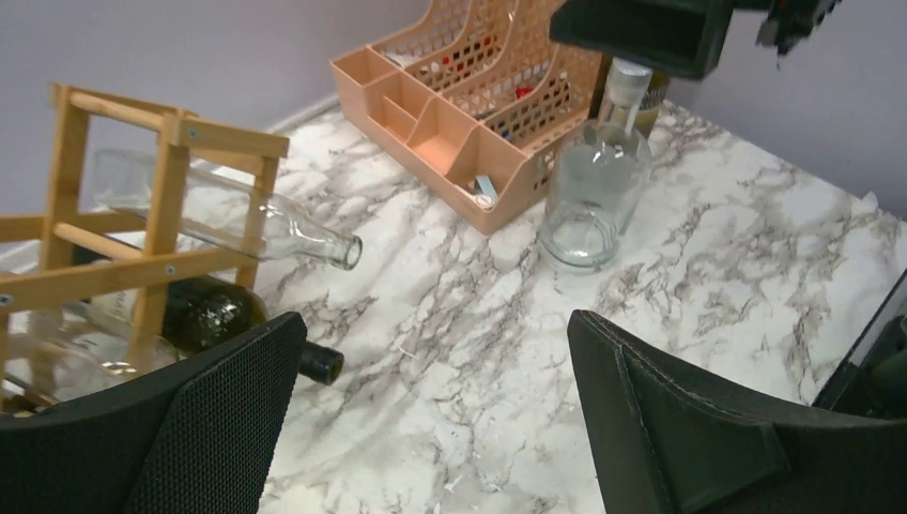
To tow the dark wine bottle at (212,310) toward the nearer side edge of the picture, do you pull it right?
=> no
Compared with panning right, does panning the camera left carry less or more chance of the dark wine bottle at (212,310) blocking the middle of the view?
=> more
